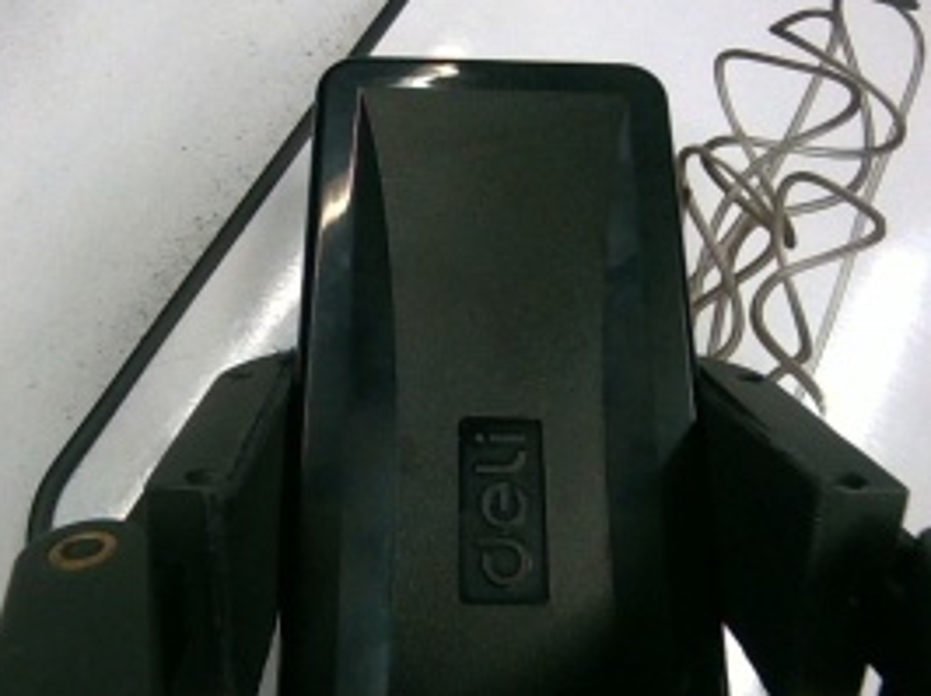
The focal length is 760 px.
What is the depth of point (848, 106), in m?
0.141
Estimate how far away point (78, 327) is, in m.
0.130
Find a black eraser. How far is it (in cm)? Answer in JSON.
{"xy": [502, 452], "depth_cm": 7.9}
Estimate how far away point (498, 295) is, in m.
0.084
